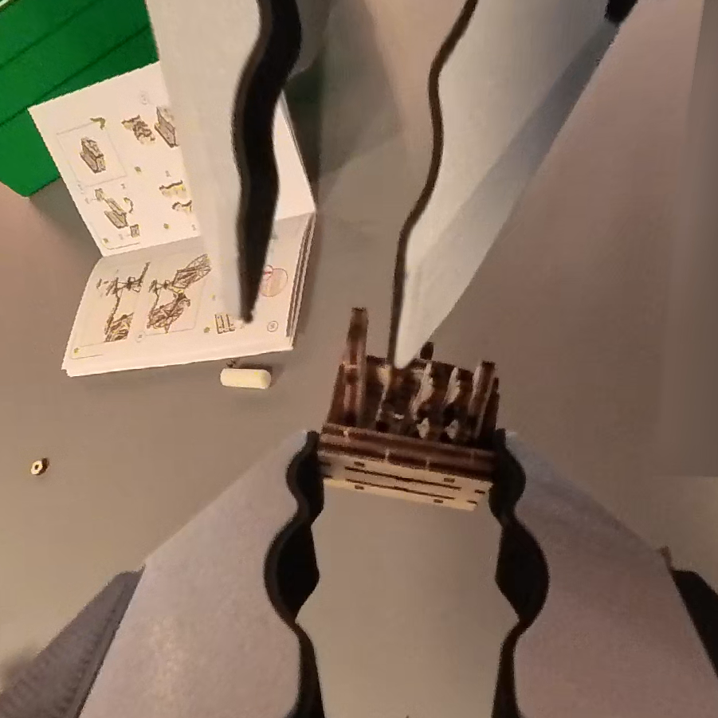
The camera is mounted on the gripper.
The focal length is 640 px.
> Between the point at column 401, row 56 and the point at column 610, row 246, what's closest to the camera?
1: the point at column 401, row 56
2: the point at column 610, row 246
2
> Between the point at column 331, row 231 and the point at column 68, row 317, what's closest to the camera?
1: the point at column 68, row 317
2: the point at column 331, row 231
2
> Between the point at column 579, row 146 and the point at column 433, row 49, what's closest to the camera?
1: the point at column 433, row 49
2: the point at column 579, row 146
2
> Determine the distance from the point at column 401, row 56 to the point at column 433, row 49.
20 millimeters
